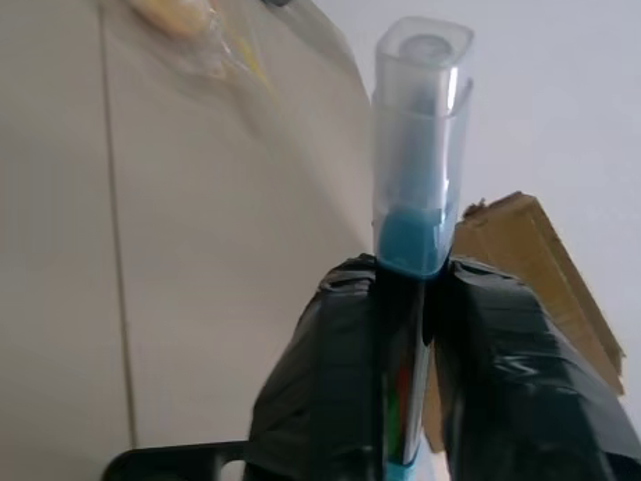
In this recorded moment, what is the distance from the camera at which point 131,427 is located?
189mm

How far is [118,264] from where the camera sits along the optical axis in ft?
0.732

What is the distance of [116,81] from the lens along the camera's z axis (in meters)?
0.290

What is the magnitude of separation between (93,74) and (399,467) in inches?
10.07

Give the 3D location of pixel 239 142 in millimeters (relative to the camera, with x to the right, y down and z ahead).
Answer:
(-53, -64, 359)

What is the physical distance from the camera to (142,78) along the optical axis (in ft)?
1.019

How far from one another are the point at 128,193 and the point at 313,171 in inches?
8.14

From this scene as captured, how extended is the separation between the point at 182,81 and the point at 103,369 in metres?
0.197

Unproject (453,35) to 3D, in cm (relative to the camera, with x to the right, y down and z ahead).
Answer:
(1.8, -2.7, 7.1)

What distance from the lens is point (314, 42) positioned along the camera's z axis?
63.3 centimetres

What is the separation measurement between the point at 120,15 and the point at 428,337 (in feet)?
0.974

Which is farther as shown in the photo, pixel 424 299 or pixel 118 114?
pixel 118 114

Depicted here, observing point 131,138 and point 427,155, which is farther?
point 131,138

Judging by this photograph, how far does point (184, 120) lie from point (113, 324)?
0.154 m

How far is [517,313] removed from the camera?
6.6 centimetres

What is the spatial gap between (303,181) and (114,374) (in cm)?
24.3

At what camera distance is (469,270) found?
74 mm

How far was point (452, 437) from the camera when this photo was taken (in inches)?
2.69

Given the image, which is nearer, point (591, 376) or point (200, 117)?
point (591, 376)

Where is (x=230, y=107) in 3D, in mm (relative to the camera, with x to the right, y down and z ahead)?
(-60, -89, 367)

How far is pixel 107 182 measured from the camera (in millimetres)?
242
